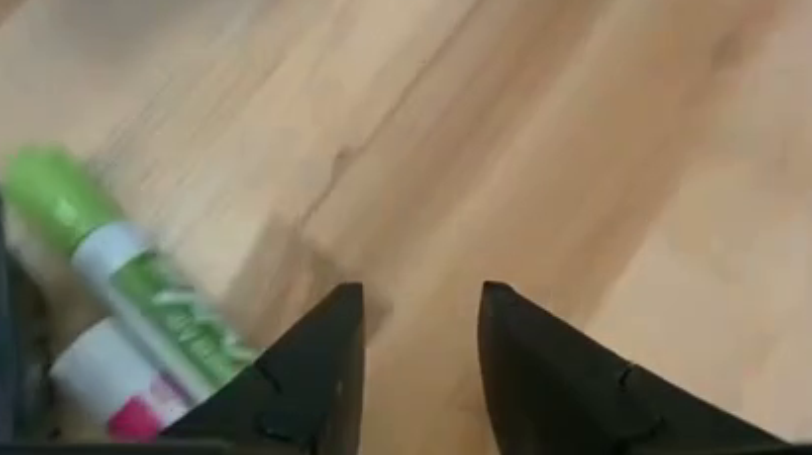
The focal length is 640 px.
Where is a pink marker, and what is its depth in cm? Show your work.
Position in the image: (109, 378)
Edge pixels: (88, 415), (148, 360)
Size in pixels = sqrt((148 - 88)^2 + (415 - 360)^2) = 81 px
Physical size ≈ 1.9 cm
Distance from the camera = focal length * physical size / size in pixels = 640 * 1.9 / 81 = 15.0 cm
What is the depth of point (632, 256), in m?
0.177
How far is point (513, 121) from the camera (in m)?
0.181
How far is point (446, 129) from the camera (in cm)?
17.9
